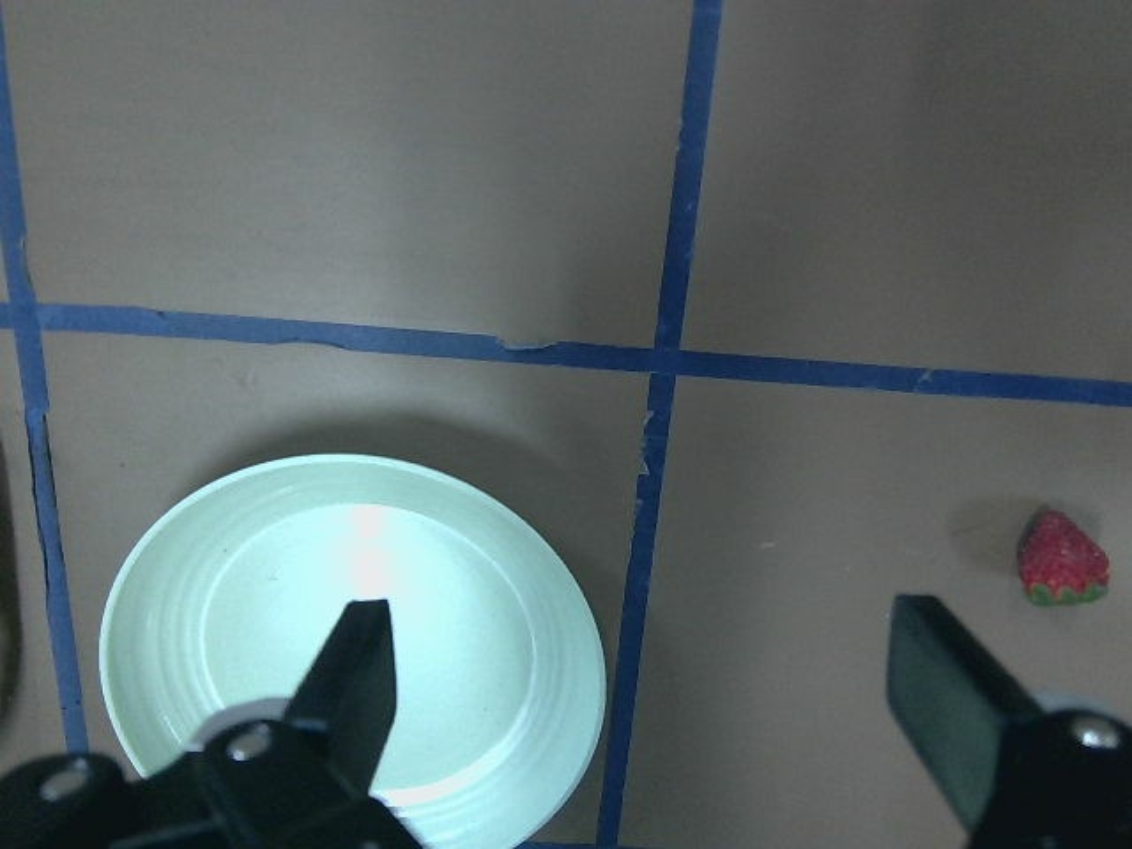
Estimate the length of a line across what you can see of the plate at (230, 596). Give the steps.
True size ~ 19.0 cm
Edges: (117, 578), (604, 701)
Size in the image = sqrt((604 - 117)**2 + (701 - 578)**2) = 502 px
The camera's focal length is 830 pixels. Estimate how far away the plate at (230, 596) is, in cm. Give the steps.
Depth = focal length * true size / size in the image = 830 * 19.0 / 502 = 31.4 cm
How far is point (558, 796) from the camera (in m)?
0.338
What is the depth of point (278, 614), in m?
0.333
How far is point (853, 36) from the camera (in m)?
0.277
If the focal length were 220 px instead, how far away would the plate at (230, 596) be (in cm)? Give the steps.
Depth = focal length * true size / size in the image = 220 * 19.0 / 502 = 8.3 cm
